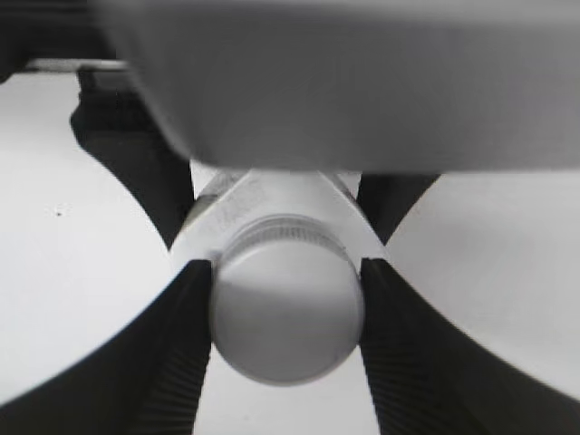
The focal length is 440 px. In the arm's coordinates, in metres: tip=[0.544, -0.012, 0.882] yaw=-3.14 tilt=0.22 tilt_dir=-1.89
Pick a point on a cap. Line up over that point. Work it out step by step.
Cap: at (285, 313)
Going straight down, the gripper lands at: (287, 294)
Error right in the image ≈ -0.002 m
Error up in the image ≈ 0.001 m
Image right, in the arm's axes = (cos(yaw), sin(yaw)) = (cos(-3.14), sin(-3.14)) = (-1.000, -0.002)
Image up, in the arm's axes = (-sin(yaw), cos(yaw)) = (0.002, -1.000)
Move = error right × image right + error up × image up = -0.002 × (-1.000, -0.002) + 0.001 × (0.002, -1.000) = (0.002, -0.001) m
New position = tip + move = (0.544, -0.012) + (0.002, -0.001) = (0.546, -0.013) m
Distance to move = √(0.002² + (-0.001)²) = 0.002 m
Lined up already (within 0.02 m)? 0.002 < 0.02, so yes
